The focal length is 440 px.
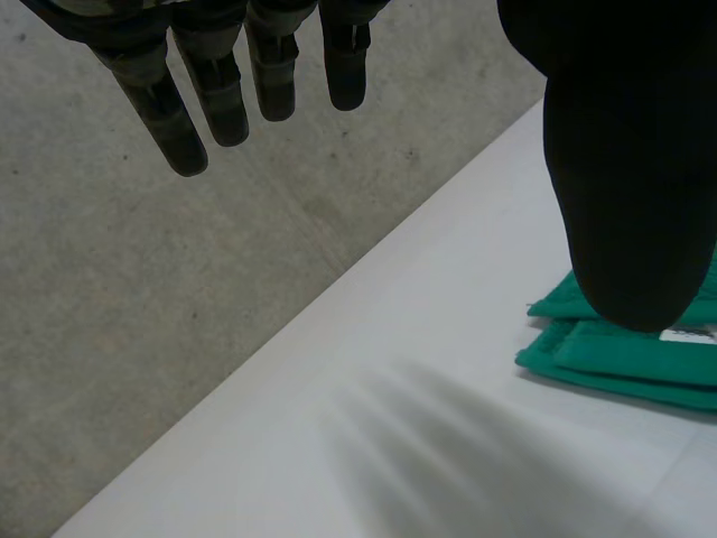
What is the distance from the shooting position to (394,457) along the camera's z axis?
281 mm

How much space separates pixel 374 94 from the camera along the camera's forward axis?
69.4cm

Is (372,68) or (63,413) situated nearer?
(63,413)

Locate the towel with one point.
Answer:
(629, 364)

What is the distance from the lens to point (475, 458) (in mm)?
239

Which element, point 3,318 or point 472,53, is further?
point 472,53

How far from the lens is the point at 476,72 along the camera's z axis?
2.488ft

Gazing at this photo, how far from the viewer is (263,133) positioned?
0.637m

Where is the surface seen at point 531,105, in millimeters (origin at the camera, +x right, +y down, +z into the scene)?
(317, -308, 807)

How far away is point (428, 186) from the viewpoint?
29.23 inches

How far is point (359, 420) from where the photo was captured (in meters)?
0.339

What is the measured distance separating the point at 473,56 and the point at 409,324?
0.562 meters

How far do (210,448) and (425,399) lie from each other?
28.4cm

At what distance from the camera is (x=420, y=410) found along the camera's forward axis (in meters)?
0.302

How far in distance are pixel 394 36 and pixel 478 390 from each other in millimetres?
617

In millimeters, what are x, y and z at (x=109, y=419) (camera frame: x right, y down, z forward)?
(-340, 200, 593)

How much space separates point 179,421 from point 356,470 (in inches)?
16.39

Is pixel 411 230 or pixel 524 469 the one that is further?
pixel 411 230
